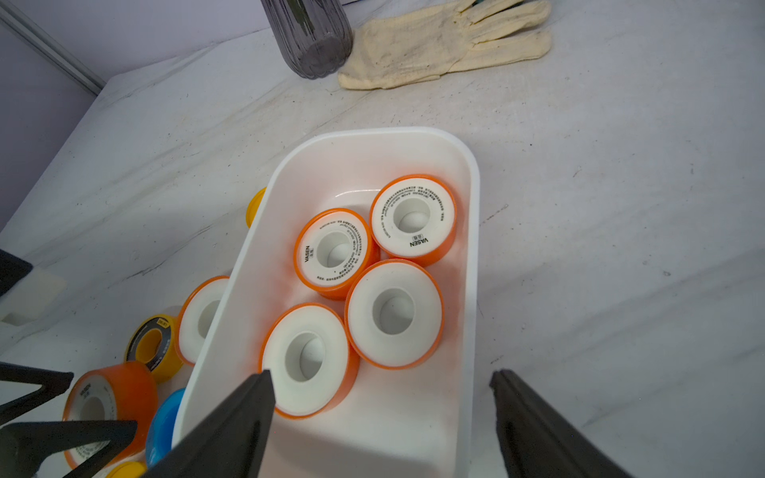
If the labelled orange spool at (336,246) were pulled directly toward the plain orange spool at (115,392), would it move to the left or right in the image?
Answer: left
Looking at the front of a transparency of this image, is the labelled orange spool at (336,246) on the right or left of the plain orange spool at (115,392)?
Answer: right
